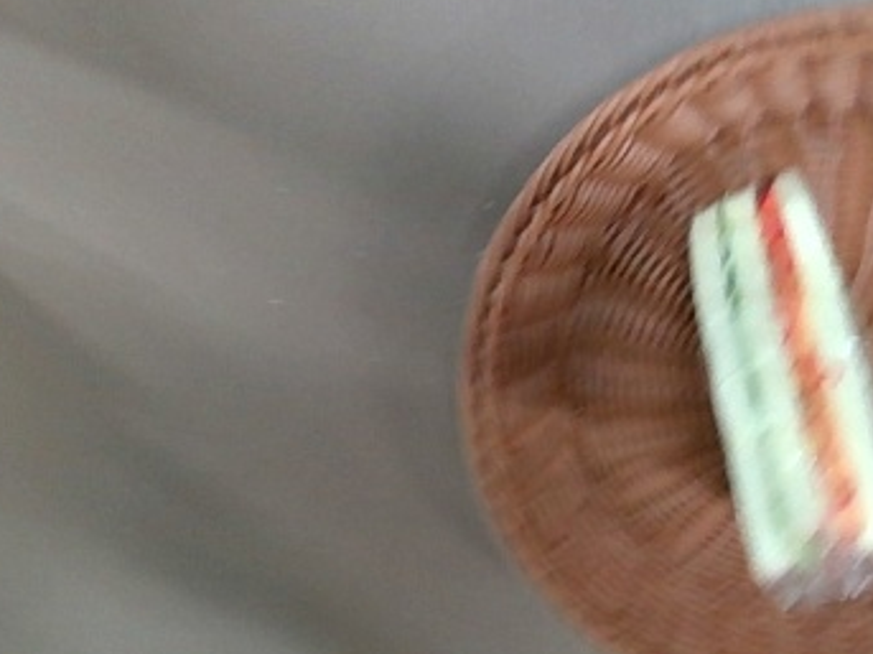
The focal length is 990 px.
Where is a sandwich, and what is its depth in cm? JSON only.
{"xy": [797, 393], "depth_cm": 33.7}
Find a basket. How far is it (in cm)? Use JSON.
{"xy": [568, 342], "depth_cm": 43.0}
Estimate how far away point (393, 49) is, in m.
0.418
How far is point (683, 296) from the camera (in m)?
0.412
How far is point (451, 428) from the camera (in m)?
0.471
